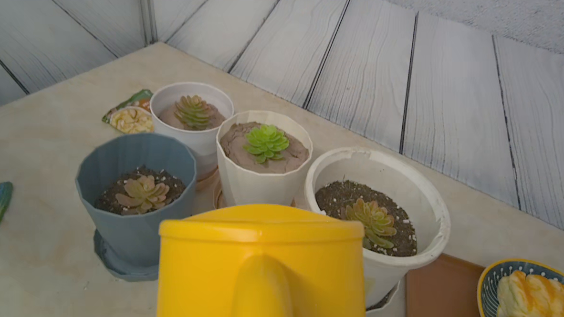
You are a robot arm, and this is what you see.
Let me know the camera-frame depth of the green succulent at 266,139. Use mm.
441 millimetres from the camera.
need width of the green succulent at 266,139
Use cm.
Approximately 5.1 centimetres.
